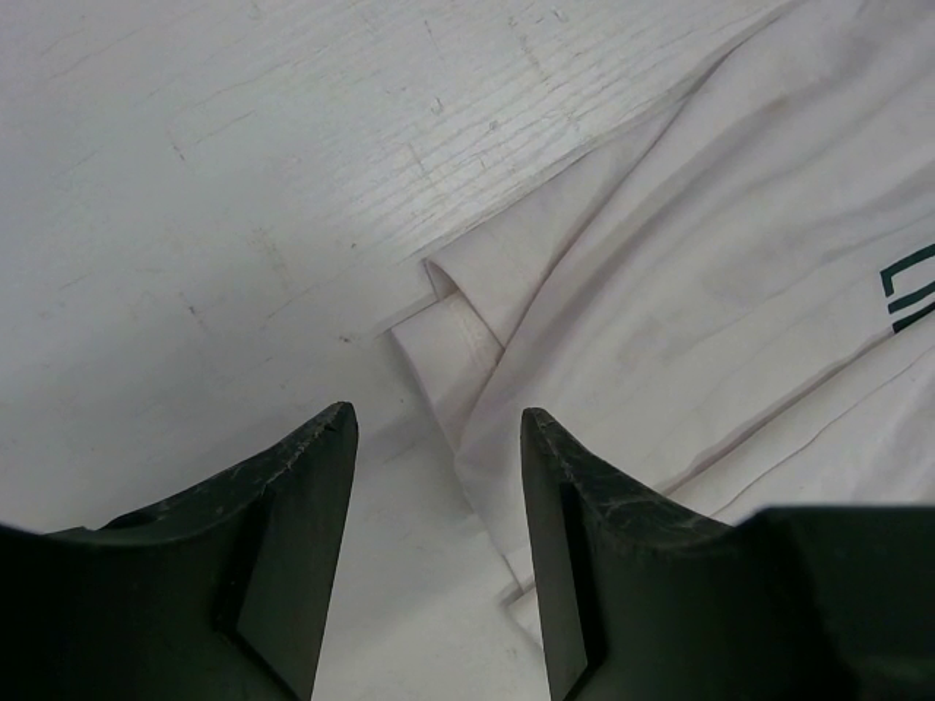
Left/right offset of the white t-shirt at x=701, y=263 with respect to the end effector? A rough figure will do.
9 cm right
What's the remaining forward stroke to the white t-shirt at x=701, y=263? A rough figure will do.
8 cm
